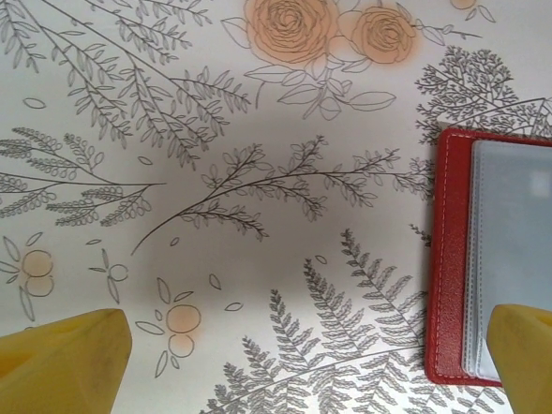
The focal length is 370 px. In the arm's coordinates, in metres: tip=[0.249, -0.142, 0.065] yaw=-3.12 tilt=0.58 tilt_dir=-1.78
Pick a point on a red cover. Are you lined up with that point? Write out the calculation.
Red cover: pixel (453, 168)
Spot straight below the gripper: (289, 290)
Error right in the picture ≈ 0.069 m
Error up in the picture ≈ 0.049 m
Picture right, in the arm's axes = (cos(yaw), sin(yaw)) = (cos(-3.12), sin(-3.12)) = (-1.000, -0.022)
Picture up, in the arm's axes = (-sin(yaw), cos(yaw)) = (0.022, -1.000)
Move = error right × picture right + error up × picture up = 0.069 × (-1.000, -0.022) + 0.049 × (0.022, -1.000) = (-0.068, -0.051) m
Target = tip + move = (0.249, -0.142) + (-0.068, -0.051) = (0.181, -0.193) m
Distance to move = √((-0.068)² + (-0.051)²) = 0.085 m
Lined up (within 0.02 m)? 0.085 ≥ 0.02, so no
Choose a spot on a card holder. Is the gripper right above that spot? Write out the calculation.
Card holder: pixel (531, 254)
Spot straight below the gripper: (289, 290)
Error right in the picture ≈ 0.104 m
Error up in the picture ≈ 0.012 m
Picture right, in the arm's axes = (cos(yaw), sin(yaw)) = (cos(-3.12), sin(-3.12)) = (-1.000, -0.022)
Picture up, in the arm's axes = (-sin(yaw), cos(yaw)) = (0.022, -1.000)
Move = error right × picture right + error up × picture up = 0.104 × (-1.000, -0.022) + 0.012 × (0.022, -1.000) = (-0.104, -0.014) m
Target = tip + move = (0.249, -0.142) + (-0.104, -0.014) = (0.145, -0.156) m
Distance to move = √((-0.104)² + (-0.014)²) = 0.105 m
Lined up (within 0.02 m)? 0.105 ≥ 0.02, so no
